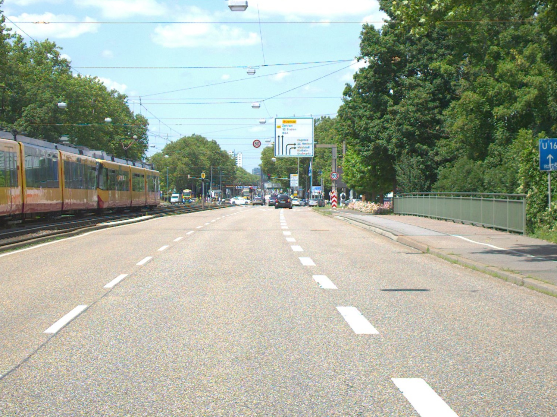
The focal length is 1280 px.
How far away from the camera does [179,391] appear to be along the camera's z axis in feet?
31.0

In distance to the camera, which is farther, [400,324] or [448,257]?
[448,257]

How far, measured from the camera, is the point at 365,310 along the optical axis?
51.4 feet

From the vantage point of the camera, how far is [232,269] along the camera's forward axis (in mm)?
23399

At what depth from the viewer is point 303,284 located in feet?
64.2

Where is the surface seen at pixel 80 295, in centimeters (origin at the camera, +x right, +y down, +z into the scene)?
(-271, 117, 1737)

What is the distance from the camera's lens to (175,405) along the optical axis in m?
8.76

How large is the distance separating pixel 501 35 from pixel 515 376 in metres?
62.9

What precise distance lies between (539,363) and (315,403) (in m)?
3.02

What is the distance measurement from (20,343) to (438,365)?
12.8ft

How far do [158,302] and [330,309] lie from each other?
7.57 feet

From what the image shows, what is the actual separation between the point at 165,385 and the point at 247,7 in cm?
3509

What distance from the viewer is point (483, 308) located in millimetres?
16322

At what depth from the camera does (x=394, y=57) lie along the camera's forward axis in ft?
250

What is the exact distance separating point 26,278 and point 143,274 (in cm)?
220

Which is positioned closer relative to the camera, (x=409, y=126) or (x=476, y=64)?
(x=476, y=64)

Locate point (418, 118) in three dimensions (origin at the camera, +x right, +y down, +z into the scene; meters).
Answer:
(8.24, -5.30, 75.46)

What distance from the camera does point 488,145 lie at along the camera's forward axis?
67.7 meters

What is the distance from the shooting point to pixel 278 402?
354 inches

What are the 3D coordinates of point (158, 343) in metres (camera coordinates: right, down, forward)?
(-1.15, 1.29, 12.20)

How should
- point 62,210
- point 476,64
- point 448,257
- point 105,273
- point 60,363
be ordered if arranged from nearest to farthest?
point 60,363
point 105,273
point 448,257
point 62,210
point 476,64

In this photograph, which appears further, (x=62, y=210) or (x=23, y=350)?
(x=62, y=210)

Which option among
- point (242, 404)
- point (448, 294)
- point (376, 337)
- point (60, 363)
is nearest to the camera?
point (242, 404)
